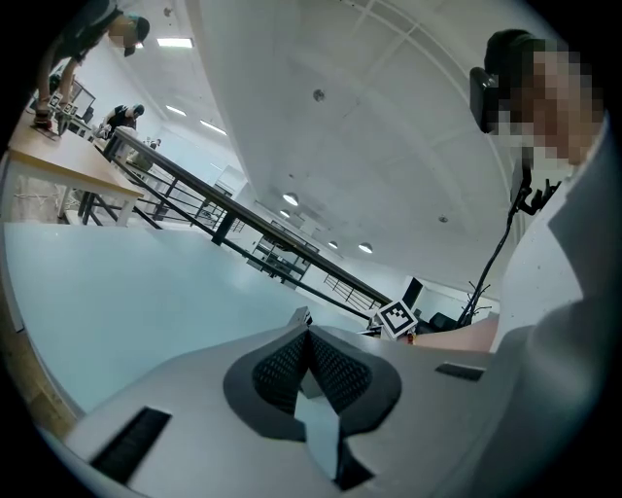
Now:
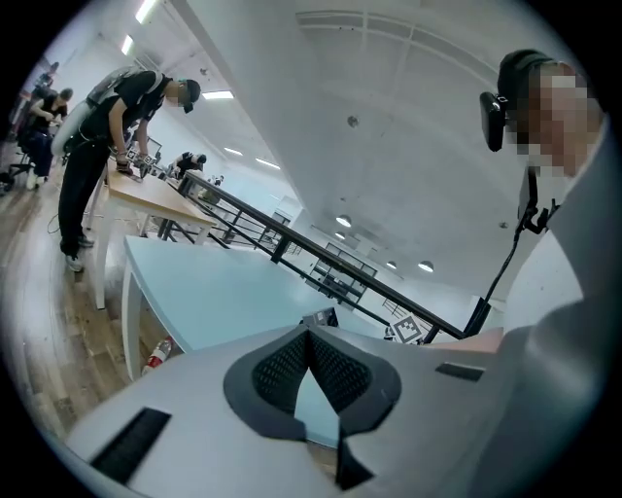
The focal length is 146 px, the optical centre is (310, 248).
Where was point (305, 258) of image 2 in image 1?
[247, 235]
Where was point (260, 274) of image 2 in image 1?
[201, 263]
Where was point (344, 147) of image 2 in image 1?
[302, 121]
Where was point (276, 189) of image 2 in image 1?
[219, 157]
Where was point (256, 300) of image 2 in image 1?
[200, 307]
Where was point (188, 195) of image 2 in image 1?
[114, 158]
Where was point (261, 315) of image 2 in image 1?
[214, 333]
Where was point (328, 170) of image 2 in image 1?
[279, 143]
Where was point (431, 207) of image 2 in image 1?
[376, 195]
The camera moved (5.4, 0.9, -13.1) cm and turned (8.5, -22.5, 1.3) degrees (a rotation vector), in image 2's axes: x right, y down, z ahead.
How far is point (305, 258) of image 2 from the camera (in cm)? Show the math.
Same point in image 1: (247, 235)
Lens distortion: small
Without the rotation = (247, 235) rotated by (-8.5, 22.5, -1.3) degrees = (308, 258)
Parallax in x = 308 - 305 = 3 px, too small to triangulate
Depth by eye ≈ 730.9 cm
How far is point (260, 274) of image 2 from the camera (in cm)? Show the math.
Same point in image 1: (201, 263)
Lens distortion: too large to triangulate
Depth by eye ≈ 66.5 cm
